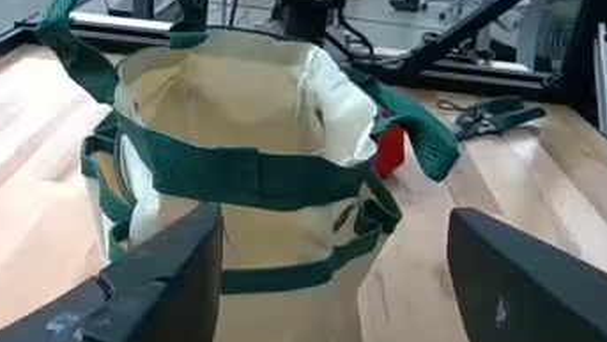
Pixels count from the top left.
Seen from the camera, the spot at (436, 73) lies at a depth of 781mm.
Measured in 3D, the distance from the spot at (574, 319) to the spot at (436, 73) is 742mm.
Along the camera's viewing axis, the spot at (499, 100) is 757mm out.
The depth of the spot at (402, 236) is 450mm.
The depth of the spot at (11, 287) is 347mm.
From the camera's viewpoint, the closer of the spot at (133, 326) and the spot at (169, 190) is the spot at (133, 326).
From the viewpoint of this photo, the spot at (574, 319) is 70mm away.
